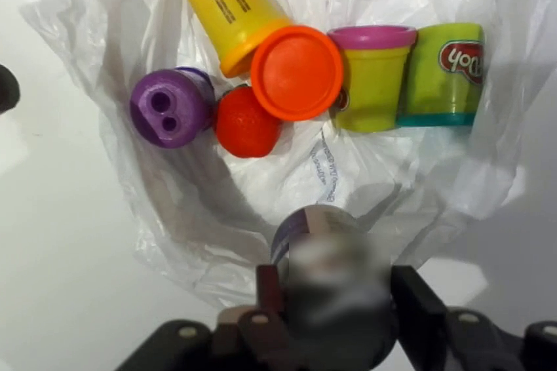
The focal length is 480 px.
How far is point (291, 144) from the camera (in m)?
0.33
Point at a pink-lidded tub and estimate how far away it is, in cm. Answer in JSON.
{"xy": [370, 82], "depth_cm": 27.2}
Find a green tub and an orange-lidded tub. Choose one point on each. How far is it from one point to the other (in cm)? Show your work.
Green tub: pixel (443, 73), depth ≈ 26.7 cm
Orange-lidded tub: pixel (296, 73), depth ≈ 26.8 cm
Difference across the image ≈ 8.1 cm
Depth difference = 26.8 − 26.7 = 0.1 cm
Distance = √(difference across the image² + depth difference²) = √(8.1² + 0.1²) = 8.1 cm
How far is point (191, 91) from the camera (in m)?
0.28
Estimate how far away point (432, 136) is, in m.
0.31
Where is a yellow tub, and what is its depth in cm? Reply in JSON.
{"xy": [233, 21], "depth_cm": 26.9}
